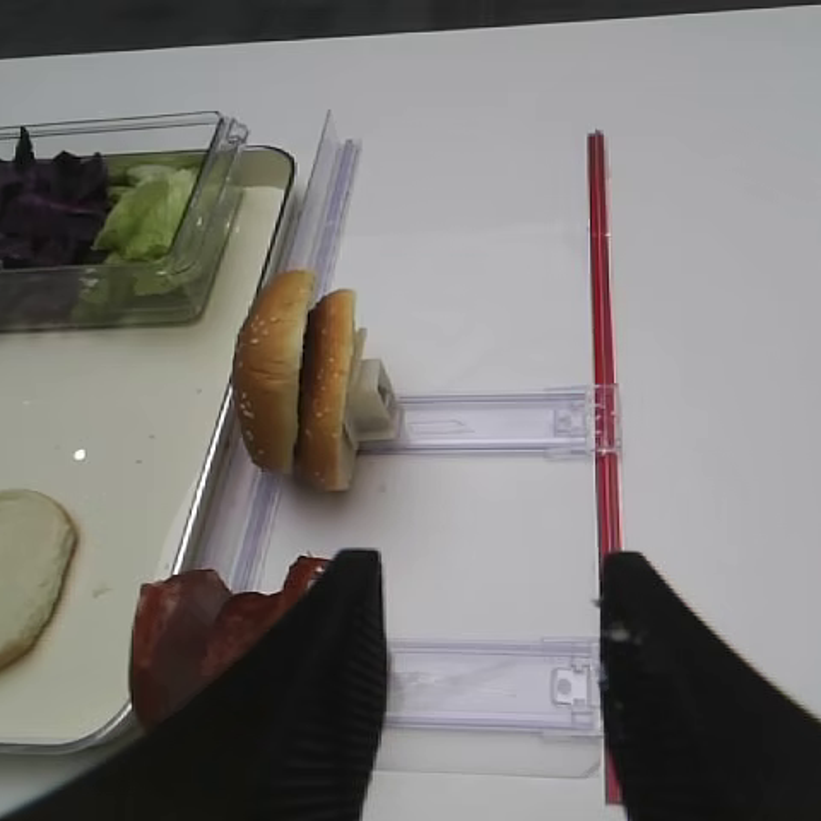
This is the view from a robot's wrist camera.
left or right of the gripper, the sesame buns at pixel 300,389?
left
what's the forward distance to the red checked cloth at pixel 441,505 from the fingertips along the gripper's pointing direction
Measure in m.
not visible
